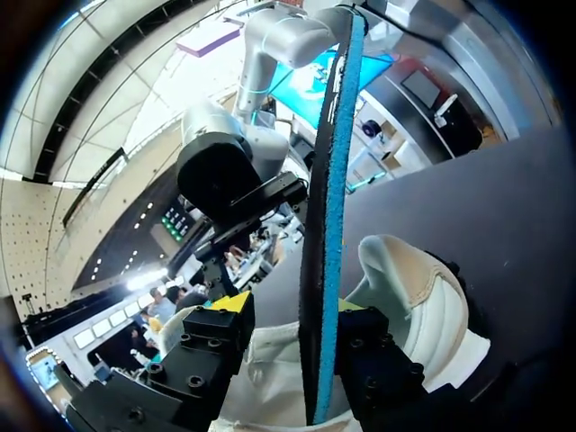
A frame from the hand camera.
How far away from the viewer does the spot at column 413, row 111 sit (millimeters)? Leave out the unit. 1292
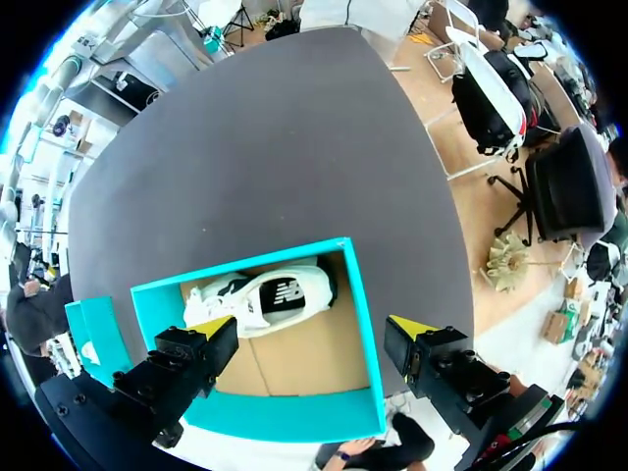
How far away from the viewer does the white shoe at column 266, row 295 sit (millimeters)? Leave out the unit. 316
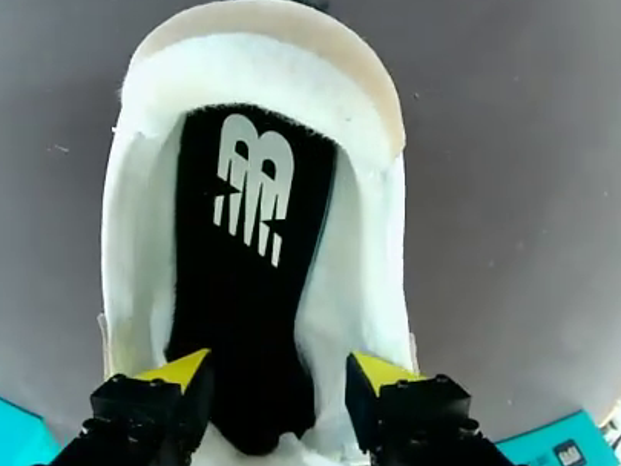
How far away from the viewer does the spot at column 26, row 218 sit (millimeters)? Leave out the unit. 153
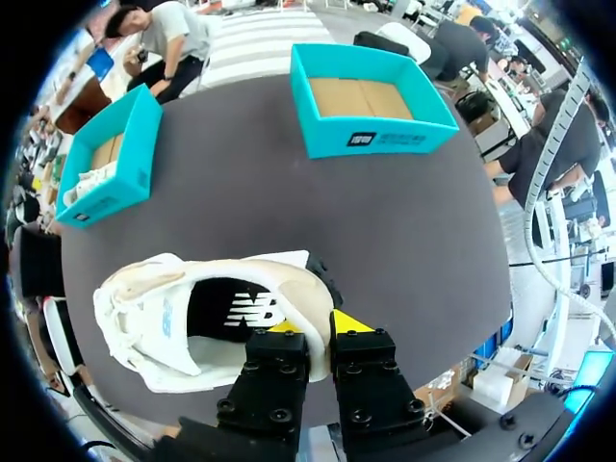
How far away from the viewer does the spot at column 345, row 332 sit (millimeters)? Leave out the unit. 89
